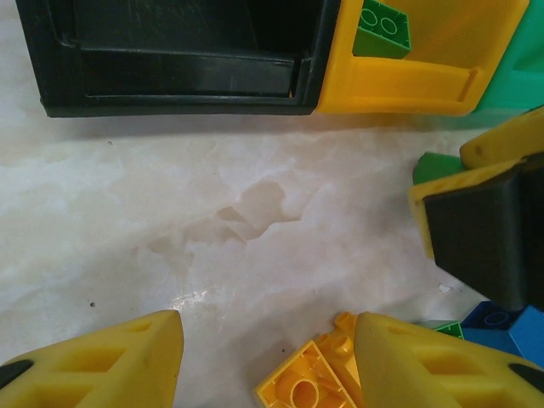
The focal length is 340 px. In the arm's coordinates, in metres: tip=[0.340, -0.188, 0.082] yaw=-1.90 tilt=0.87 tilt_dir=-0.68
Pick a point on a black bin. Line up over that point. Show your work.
Black bin: pixel (178, 77)
Where the gripper would land: (212, 328)
Gap right in the image: about -0.031 m
Gap up in the image: about 0.099 m
Image right, in the arm's axes = (cos(yaw), sin(yaw)) = (cos(-1.90), sin(-1.90)) = (-0.323, -0.946)
Image up, in the arm's axes = (-sin(yaw), cos(yaw)) = (0.946, -0.323)
Move = gap right * image right + gap up * image up = -0.031 * (-0.323, -0.946) + 0.099 * (0.946, -0.323) = (0.104, -0.003) m
New position = tip + move = (0.340, -0.188) + (0.104, -0.003) = (0.444, -0.191) m
Distance to move = sqrt(0.104^2 + (-0.003)^2) = 0.104 m
Lined up already (within 0.02 m)? 0.104 >= 0.02, so no
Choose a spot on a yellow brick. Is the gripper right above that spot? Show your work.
Yellow brick: pixel (309, 387)
Where the gripper would land: (212, 328)
Gap right in the image: about 0.037 m
Gap up in the image: about -0.023 m
Image right, in the arm's axes = (cos(yaw), sin(yaw)) = (cos(-1.90), sin(-1.90)) = (-0.323, -0.946)
Image up, in the arm's axes = (-sin(yaw), cos(yaw)) = (0.946, -0.323)
Move = gap right * image right + gap up * image up = 0.037 * (-0.323, -0.946) + (-0.023) * (0.946, -0.323) = (-0.034, -0.028) m
New position = tip + move = (0.340, -0.188) + (-0.034, -0.028) = (0.306, -0.216) m
Distance to move = sqrt((-0.034)^2 + (-0.028)^2) = 0.044 m
Lined up (within 0.02 m)? 0.044 >= 0.02, so no
